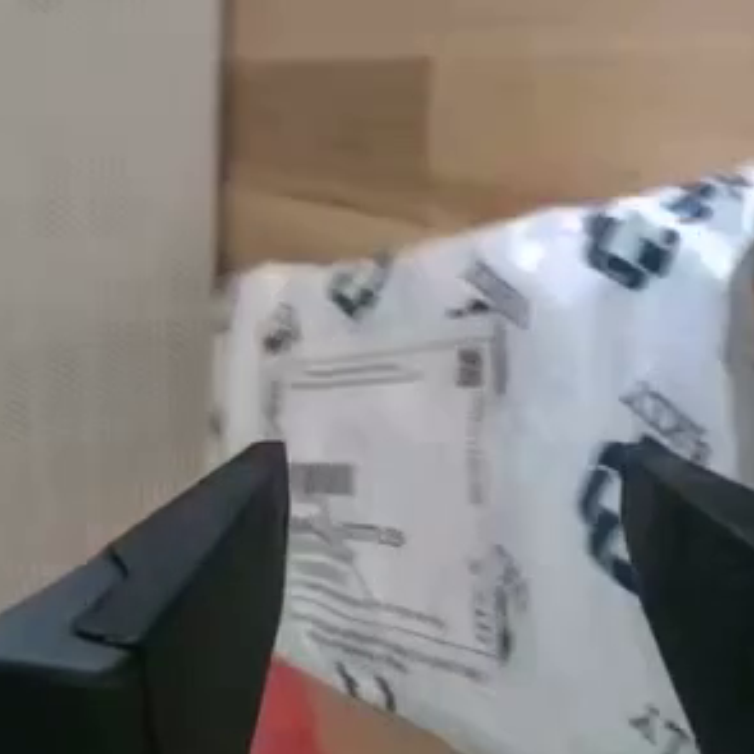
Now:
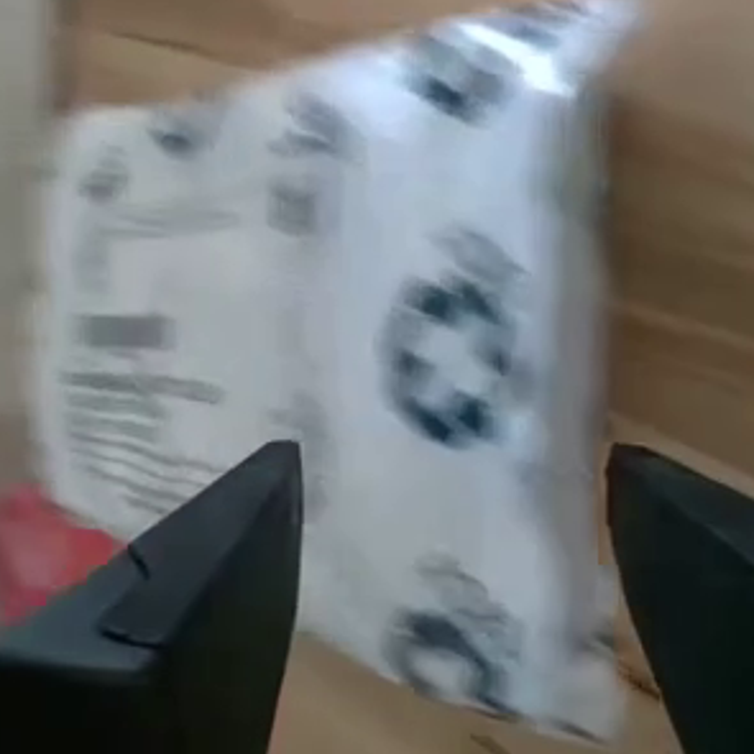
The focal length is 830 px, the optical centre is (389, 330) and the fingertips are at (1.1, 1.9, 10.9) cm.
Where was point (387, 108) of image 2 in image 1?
[563, 279]
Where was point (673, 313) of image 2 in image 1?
out of view
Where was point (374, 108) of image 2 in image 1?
[550, 278]
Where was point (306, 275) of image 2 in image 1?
[490, 431]
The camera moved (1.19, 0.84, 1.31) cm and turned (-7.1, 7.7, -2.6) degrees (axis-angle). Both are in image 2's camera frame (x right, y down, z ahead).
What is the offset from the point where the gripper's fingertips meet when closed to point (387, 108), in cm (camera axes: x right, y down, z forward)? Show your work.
Match in image 1: (563, 279)
Lens distortion: small
With the camera's turn undone = (563, 279) rotated by (7.1, -7.7, 2.6) degrees = (455, 182)
Disparity in y = 182 − 108 = 74 px
Pixels from centre = 182 − 330 = -148 px
Depth = (focal length × move down − pixels from centre × move ahead) ÷ disparity = (830 × 0.84 − (-148) × 1.31) ÷ 74 = (697.2 − (-193.88)) ÷ 74 = 891.08 ÷ 74 = 12.0 cm
Right of the camera = (x − centre x) × depth ÷ focal length = (387 − 389) × 12.0 ÷ 830 = 0.0 cm
Down from the camera = (y − centre y) × depth ÷ focal length = (108 − 330) × 12.0 ÷ 830 = -3.2 cm
Offset = (right, down, depth) − fingertips = (0.0, -3.2, 12.0) − (1.1, 1.9, 10.9) = (-1.1, -5.1, 1.1) cm
Between the fingers? no
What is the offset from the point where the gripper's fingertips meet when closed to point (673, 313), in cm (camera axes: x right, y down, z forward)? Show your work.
Match in image 1: out of view, so can't triangulate
Estimated depth ≈ 14.1 cm
Right of the camera = (x − centre x) × depth ÷ focal length = (673 − 389) × 14.1 ÷ 830 = 4.8 cm
Down from the camera = (y − centre y) × depth ÷ focal length = (313 − 330) × 14.1 ÷ 830 = -0.3 cm
Offset = (right, down, depth) − fingertips = (4.8, -0.3, 14.1) − (1.1, 1.9, 10.9) = (3.7, -2.2, 3.2) cm
Between the fingers? no
